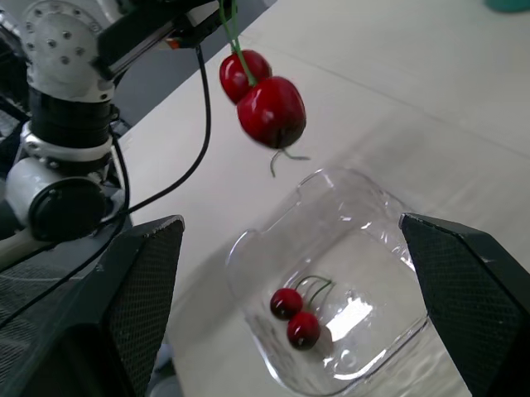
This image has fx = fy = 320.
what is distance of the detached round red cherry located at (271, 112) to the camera 13.6 cm
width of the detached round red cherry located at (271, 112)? 3.0 cm
